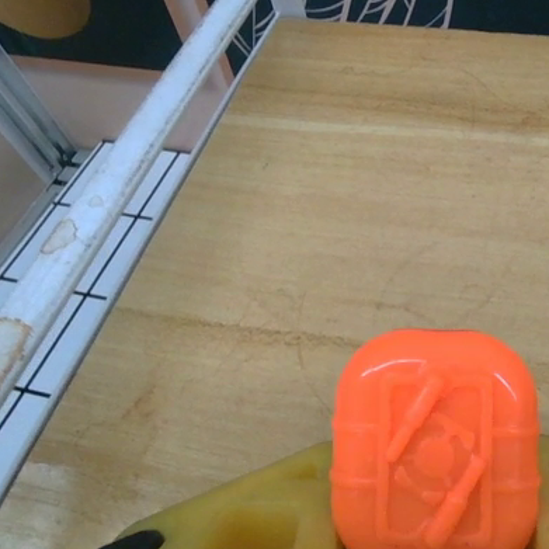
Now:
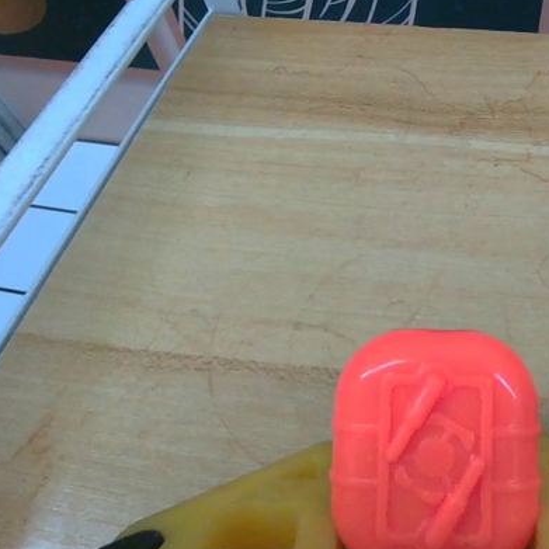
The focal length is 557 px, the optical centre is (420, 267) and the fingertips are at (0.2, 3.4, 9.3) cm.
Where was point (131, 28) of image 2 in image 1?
[218, 28]
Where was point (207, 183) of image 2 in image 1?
[285, 173]
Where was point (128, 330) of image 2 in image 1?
[219, 307]
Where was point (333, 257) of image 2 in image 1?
[409, 244]
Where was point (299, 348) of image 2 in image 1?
[382, 326]
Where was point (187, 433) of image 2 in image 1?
[281, 401]
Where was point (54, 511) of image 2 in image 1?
[162, 469]
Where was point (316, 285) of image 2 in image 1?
[394, 269]
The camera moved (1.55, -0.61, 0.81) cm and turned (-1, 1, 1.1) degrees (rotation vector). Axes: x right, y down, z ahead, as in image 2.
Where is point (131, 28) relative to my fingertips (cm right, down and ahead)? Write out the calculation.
Match in image 1: (218, 28)
Lens distortion: small
Corrected for the turn = (218, 28) rotated by (1, -1, -1.1) degrees = (201, 19)
Parallax in x = 201 - 131 = 70 px
Pixels from centre = 201 - 420 = -219 px
Depth = (focal length · move right - pixels from centre · move ahead) / parallax = (557 · 1.55 - (-219) · 0.81) / 70 = (863.35 - (-177.39)) / 70 = 1040.74 / 70 = 14.9 cm
Right of the camera ≈ -7.9 cm
Down from the camera ≈ -6.5 cm
Offset = (right, down, depth) - fingertips = (-7.9, -6.5, 14.9) - (0.2, 3.4, 9.3) = (-8.1, -9.9, 5.6) cm
Between the fingers? no
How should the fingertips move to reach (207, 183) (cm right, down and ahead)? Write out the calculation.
Match in image 1: (285, 173)
Lens distortion: small
Corrected for the turn = (285, 173) rotated by (1, -1, -1.1) degrees = (272, 165)
Parallax in x = 272 - 207 = 65 px
Pixels from centre = 272 - 420 = -148 px
Depth = (focal length · move right - pixels from centre · move ahead) / parallax = (557 · 1.55 - (-148) · 0.81) / 65 = (863.35 - (-119.88)) / 65 = 983.23 / 65 = 15.1 cm
Right of the camera = (x - centre x) · depth / focal length = (207 - 420) · 15.1 / 557 = -5.8 cm
Down from the camera = (y - centre y) · depth / focal length = (183 - 267) · 15.1 / 557 = -2.3 cm
Offset = (right, down, depth) - fingertips = (-5.8, -2.3, 15.1) - (0.2, 3.4, 9.3) = (-6.0, -5.7, 5.8) cm
Between the fingers? no
